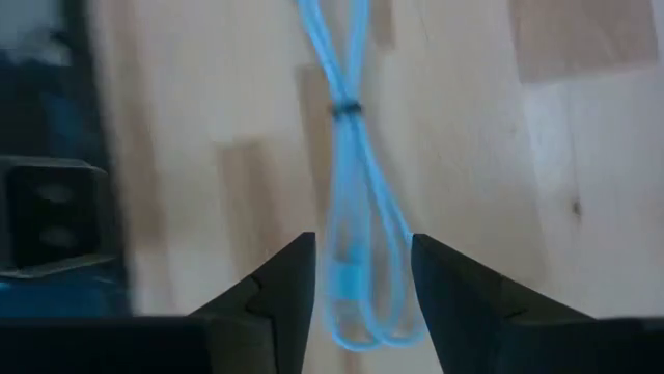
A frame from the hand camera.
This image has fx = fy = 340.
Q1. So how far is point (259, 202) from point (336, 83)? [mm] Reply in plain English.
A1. It comes to 65 millimetres.

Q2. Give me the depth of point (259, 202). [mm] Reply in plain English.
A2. Point (259, 202) sits about 161 millimetres away.

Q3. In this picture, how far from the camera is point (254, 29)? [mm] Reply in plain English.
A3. I'd estimate 159 millimetres.

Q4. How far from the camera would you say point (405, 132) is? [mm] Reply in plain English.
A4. 143 millimetres, roughly.

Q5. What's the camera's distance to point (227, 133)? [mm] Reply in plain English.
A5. It's about 164 millimetres away.

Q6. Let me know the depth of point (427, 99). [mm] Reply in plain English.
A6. Roughly 140 millimetres from the viewpoint.

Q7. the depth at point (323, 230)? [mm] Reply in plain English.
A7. It's roughly 154 millimetres from the lens.

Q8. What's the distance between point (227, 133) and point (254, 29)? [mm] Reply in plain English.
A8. ~50 millimetres

